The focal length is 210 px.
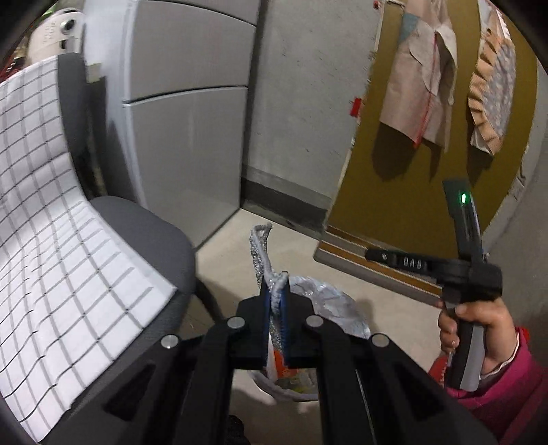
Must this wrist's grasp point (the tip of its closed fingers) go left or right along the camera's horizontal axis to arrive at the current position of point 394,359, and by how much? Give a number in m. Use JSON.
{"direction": "right", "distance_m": 0.041}

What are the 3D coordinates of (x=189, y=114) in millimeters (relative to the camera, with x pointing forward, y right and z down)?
(492, -237, -325)

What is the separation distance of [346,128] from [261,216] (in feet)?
1.931

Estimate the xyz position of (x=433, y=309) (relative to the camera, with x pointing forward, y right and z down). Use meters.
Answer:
(0.729, 0.745, 0.368)

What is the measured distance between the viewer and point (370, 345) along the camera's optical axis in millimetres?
63

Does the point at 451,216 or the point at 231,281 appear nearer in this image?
the point at 451,216

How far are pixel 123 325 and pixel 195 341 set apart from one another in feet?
0.470

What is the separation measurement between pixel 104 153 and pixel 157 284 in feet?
1.745

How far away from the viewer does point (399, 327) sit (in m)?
0.664

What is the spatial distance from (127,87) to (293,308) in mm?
515

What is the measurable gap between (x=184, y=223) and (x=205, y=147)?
0.270m

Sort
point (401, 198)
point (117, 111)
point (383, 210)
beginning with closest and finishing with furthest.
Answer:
1. point (117, 111)
2. point (401, 198)
3. point (383, 210)

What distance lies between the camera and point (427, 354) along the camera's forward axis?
56.5 centimetres

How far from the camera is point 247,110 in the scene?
2.690 feet

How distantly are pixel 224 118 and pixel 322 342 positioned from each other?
74.2cm

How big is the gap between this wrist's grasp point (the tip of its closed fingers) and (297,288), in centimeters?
35.0

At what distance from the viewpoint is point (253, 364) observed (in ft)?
0.211

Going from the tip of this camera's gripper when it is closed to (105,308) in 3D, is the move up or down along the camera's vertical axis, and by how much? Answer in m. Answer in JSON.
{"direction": "down", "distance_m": 0.045}

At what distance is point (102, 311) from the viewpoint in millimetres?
151

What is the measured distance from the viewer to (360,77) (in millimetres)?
565

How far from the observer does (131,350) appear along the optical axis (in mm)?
136

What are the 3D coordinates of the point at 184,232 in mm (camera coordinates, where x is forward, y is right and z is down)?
(710, -319, 5)

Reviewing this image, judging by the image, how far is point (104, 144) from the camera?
422mm

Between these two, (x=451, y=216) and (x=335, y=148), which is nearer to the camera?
(x=451, y=216)

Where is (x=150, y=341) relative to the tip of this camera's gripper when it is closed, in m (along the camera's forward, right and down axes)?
(0.020, -0.114, 0.067)

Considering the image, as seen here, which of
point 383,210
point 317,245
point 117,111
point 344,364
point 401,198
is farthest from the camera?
point 317,245

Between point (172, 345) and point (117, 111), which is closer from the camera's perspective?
point (172, 345)
